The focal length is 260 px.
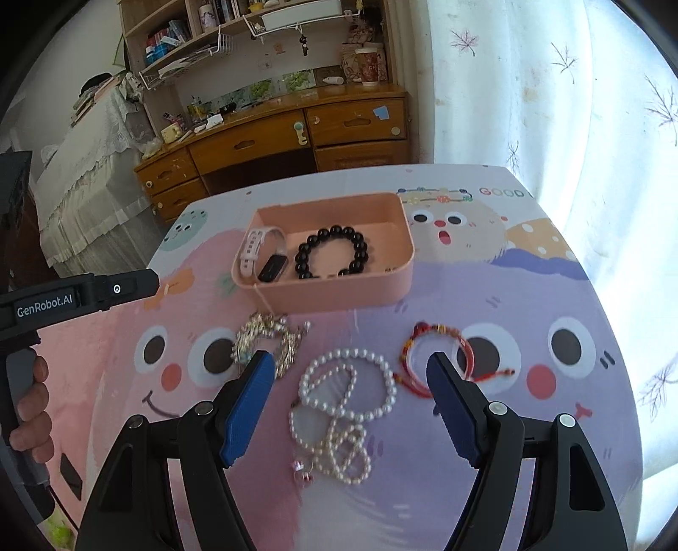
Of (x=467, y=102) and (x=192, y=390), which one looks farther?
(x=467, y=102)

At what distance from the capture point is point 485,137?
1.438 feet

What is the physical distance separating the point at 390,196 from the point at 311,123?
0.676 m

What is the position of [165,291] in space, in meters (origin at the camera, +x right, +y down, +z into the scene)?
(-0.272, -0.001, 0.313)

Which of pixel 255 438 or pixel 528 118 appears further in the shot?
pixel 528 118

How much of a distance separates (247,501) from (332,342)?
16.5cm

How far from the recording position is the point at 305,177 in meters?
0.439

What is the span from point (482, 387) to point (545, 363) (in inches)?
2.79

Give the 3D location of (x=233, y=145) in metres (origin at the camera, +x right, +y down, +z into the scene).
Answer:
(-0.439, -0.547, 0.789)

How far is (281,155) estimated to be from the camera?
86.8cm

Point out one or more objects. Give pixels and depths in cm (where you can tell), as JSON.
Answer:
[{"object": "red string bracelet", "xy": [421, 328]}, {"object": "table", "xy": [526, 487]}, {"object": "pearl necklace", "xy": [343, 403]}, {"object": "black bead bracelet", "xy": [333, 252]}, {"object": "curtained window", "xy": [593, 106]}, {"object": "pink tray", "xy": [322, 293], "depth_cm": 23.0}]

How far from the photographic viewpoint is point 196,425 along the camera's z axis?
62mm

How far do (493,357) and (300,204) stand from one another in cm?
26.5

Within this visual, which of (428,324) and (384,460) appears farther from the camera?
(428,324)

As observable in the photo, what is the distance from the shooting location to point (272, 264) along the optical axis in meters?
0.291

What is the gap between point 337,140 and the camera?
2.626 feet

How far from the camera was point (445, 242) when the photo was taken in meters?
0.291

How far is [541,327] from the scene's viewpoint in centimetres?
20.5
